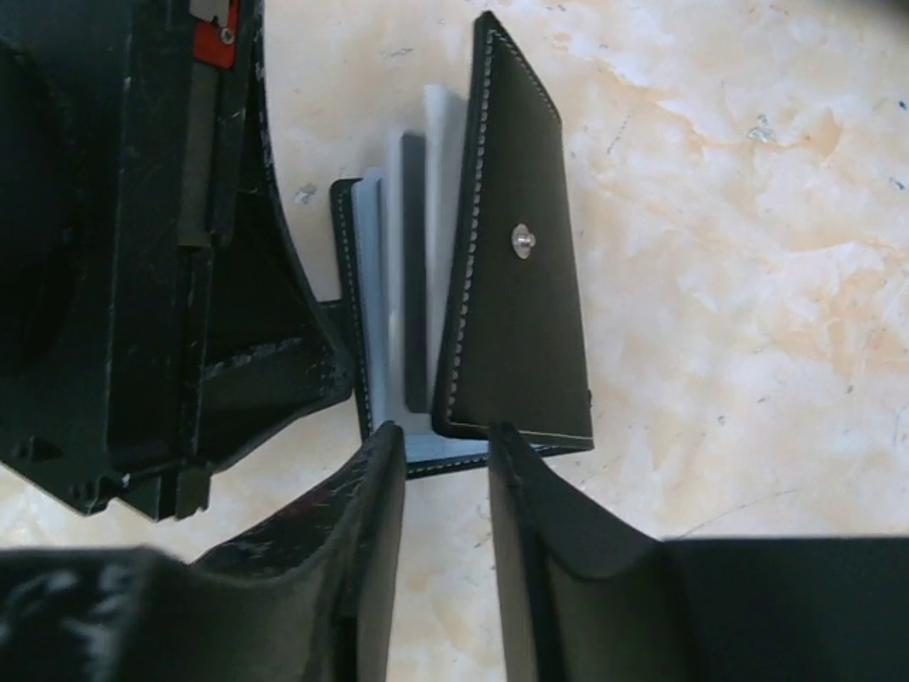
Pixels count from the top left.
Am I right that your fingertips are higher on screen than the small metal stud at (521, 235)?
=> no
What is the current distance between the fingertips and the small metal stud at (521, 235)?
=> 0.059 meters
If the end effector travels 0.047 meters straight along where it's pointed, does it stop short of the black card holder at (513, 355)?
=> no
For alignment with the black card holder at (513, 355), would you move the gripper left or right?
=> right
